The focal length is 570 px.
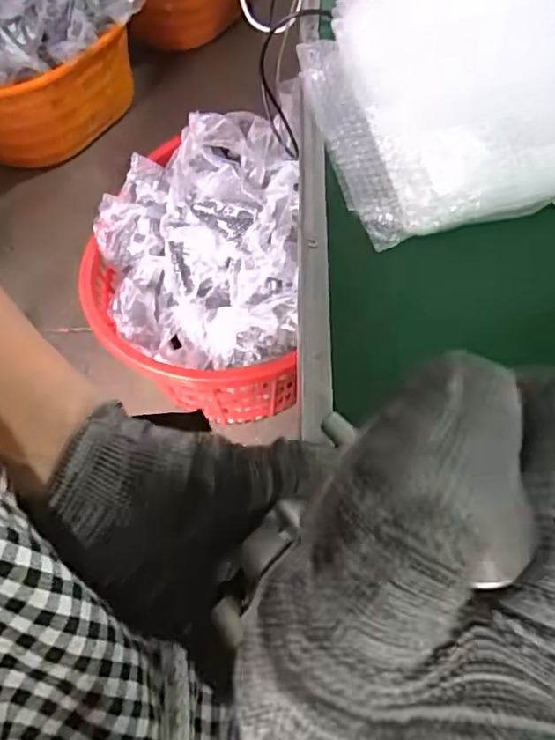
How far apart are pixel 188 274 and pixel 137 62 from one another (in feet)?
3.982

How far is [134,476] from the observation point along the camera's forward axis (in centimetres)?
22.7

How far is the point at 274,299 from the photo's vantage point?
3.004 ft

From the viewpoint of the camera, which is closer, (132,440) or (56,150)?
(132,440)

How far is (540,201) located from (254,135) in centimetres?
70.4

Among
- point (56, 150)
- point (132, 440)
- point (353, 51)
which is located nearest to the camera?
point (132, 440)

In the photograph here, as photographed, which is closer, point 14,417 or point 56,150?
point 14,417

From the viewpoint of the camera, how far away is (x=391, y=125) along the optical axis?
1.207 ft

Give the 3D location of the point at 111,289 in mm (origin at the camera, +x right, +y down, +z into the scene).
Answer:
(-315, -162, 1053)

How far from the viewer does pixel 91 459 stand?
0.227 m

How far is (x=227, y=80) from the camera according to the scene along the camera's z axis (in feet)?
5.312

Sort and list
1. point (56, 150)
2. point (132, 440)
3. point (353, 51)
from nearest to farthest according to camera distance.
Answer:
point (132, 440), point (353, 51), point (56, 150)

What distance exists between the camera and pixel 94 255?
3.290ft

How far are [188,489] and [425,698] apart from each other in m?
0.140

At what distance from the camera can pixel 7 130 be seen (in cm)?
138.8

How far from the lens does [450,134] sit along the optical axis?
34.3 centimetres

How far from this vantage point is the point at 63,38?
1.251 meters

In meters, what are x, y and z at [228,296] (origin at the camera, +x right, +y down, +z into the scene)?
(-0.088, -0.137, 0.970)

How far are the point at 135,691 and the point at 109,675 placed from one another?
0.050 ft

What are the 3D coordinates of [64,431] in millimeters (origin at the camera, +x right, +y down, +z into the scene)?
(-88, 22, 237)

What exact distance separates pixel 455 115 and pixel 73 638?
1.102 ft

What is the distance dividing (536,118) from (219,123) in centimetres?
78.4
